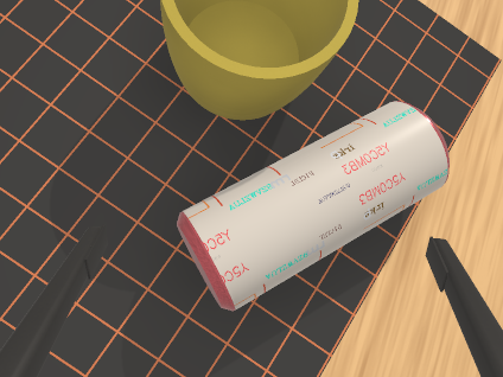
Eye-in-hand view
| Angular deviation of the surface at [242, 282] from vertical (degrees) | 53 deg |
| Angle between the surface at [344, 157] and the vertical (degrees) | 65 deg |
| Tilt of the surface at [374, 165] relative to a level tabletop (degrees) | 2 deg |
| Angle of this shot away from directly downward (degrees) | 13 deg |
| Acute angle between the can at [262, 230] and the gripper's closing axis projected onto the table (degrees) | 32 deg |
